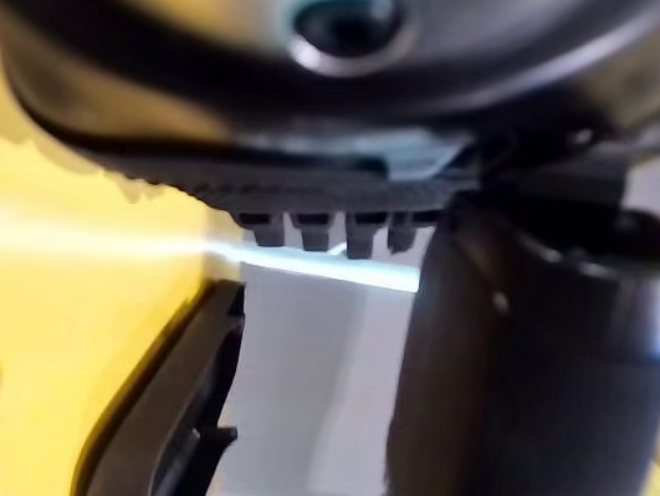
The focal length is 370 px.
**Question:** What's the z-distance of the surface at (195, 308) from the camera? Measure in centimeters.
**Answer:** 34.8

**Question:** How much more depth does the surface at (122, 190) have than the surface at (504, 0)? Measure in centimeters.
**Answer:** 15.8

**Question:** Is the gap between the camera and the surface at (1, 352) smaller than 18 centimeters?
**Answer:** yes

**Question:** How far off is the surface at (614, 311) from whoever took this picture? Measure in centimeters.
**Answer:** 4.1

**Question:** What distance separates the surface at (453, 197) from the camera? Measure in centimeters.
**Answer:** 6.1

**Question:** From this vantage point, how far off is the surface at (188, 188)? Measure in centimeters.
**Answer:** 6.9

**Question:** Calculate the distance from the surface at (1, 352) to the surface at (504, 0). Measure in centimeters.
**Answer:** 16.3

